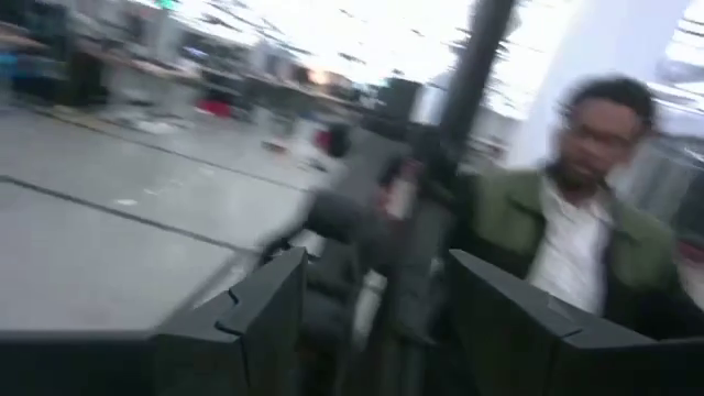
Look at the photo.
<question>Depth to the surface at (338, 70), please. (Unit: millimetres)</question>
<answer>The surface at (338, 70) has a depth from the camera of 3924 mm.</answer>
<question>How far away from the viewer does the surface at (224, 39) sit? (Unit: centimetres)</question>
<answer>In this image, the depth of the surface at (224, 39) is roughly 403.1 cm.</answer>
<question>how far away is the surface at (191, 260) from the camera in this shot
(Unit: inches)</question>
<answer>The surface at (191, 260) lies at roughly 75.7 in from the camera.</answer>
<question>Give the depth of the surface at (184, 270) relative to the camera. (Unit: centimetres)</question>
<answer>The distance from the camera to the surface at (184, 270) is 182.1 cm.</answer>
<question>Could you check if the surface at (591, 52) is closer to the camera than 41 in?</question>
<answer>Nope.</answer>
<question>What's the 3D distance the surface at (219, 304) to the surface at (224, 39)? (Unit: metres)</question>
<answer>The distance of the surface at (219, 304) from the surface at (224, 39) is about 4.586 m.</answer>
